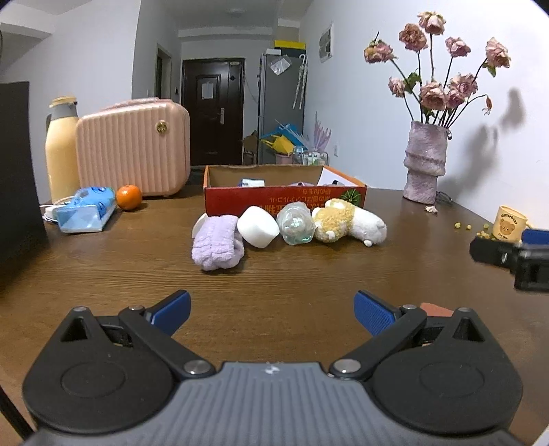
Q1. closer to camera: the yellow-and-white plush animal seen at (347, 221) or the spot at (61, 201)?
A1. Between the yellow-and-white plush animal seen at (347, 221) and the spot at (61, 201), the one that comes first in depth is the yellow-and-white plush animal seen at (347, 221).

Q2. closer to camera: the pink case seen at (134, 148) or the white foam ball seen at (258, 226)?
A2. Between the pink case seen at (134, 148) and the white foam ball seen at (258, 226), the one that comes first in depth is the white foam ball.

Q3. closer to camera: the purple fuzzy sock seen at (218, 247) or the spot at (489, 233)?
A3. Between the purple fuzzy sock seen at (218, 247) and the spot at (489, 233), the one that comes first in depth is the purple fuzzy sock seen at (218, 247).

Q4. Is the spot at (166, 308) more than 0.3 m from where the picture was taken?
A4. no

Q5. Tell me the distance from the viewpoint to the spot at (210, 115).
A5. The camera is separated from the spot at (210, 115) by 4.434 m.

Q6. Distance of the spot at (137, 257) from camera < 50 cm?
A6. yes

